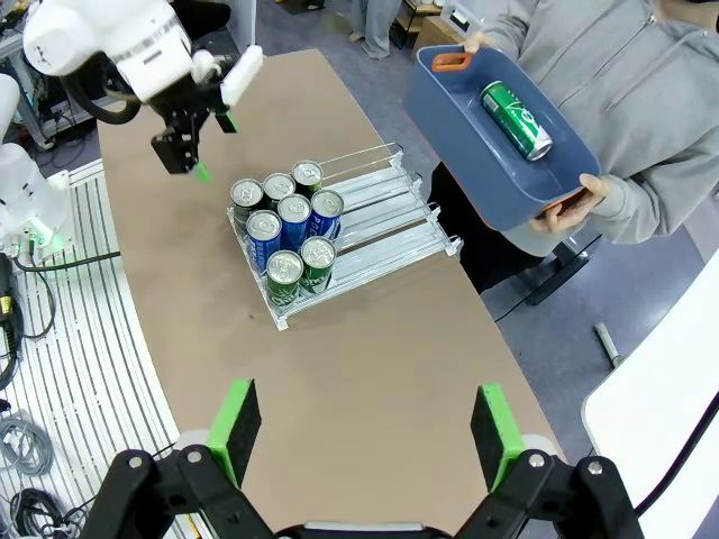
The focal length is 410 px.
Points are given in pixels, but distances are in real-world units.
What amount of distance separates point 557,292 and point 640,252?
0.874 meters

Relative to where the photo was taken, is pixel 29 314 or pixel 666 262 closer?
pixel 29 314

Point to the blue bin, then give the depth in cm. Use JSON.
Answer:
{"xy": [449, 118], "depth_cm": 55.9}

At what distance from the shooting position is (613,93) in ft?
1.644

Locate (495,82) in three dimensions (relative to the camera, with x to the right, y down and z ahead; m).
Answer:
(0.242, -0.346, 0.631)

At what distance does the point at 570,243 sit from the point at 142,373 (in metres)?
1.541

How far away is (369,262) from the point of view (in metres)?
0.743

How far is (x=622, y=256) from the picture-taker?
2114 mm

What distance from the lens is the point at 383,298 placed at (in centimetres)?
72.5

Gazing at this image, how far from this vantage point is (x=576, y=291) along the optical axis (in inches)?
76.54

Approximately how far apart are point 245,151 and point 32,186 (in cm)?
48.0

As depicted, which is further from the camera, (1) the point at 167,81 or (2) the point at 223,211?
(2) the point at 223,211

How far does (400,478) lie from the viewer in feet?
2.005

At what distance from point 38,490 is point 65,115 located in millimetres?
1757

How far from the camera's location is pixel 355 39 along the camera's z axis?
2.243 m

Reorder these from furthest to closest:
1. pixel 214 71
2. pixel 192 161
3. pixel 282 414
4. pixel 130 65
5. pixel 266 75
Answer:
pixel 266 75 → pixel 282 414 → pixel 192 161 → pixel 214 71 → pixel 130 65

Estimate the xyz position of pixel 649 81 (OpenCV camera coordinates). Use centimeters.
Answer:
(43.9, -29.7, 44.5)

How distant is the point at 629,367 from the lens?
2.588ft
